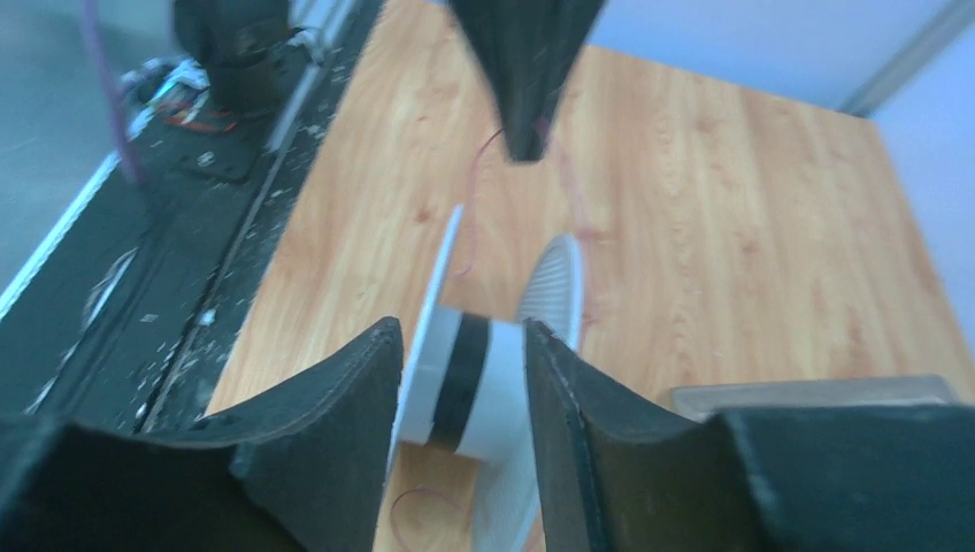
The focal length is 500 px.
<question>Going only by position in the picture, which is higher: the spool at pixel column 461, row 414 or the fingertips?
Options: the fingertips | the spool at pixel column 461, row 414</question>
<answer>the fingertips</answer>
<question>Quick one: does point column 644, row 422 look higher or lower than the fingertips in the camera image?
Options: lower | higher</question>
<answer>lower</answer>
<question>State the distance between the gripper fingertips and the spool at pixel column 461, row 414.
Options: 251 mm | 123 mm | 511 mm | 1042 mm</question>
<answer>123 mm</answer>
